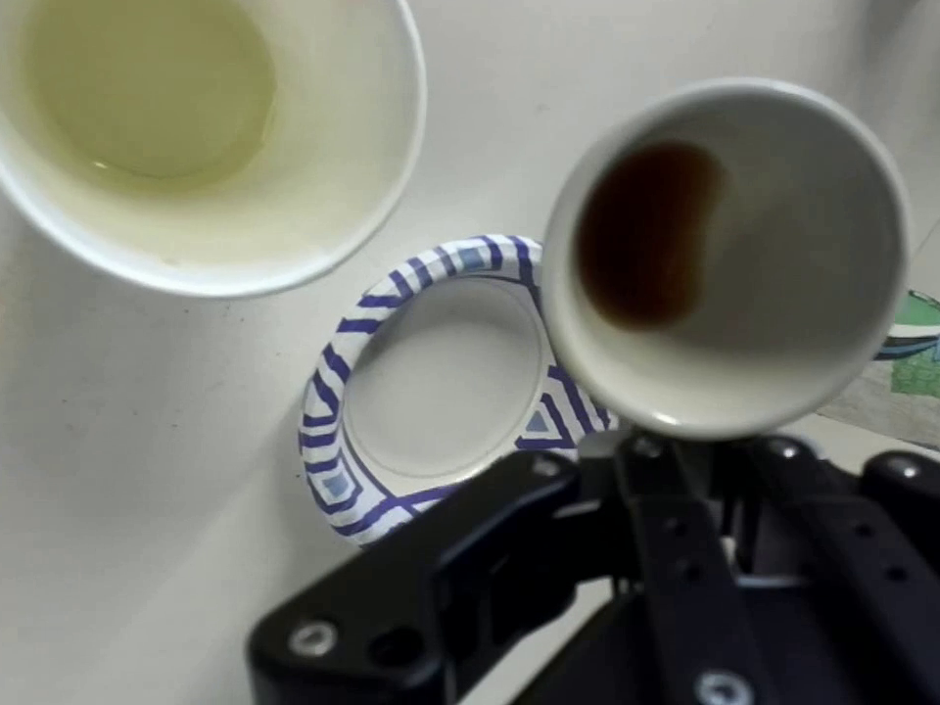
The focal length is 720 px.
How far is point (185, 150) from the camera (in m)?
0.231
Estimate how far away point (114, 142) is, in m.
0.220
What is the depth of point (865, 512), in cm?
10.1
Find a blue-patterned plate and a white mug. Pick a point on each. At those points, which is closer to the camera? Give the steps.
Blue-patterned plate: pixel (442, 381), depth ≈ 33.0 cm
White mug: pixel (779, 226), depth ≈ 14.7 cm
Comparison: 14.7 < 33.0
Closer: white mug
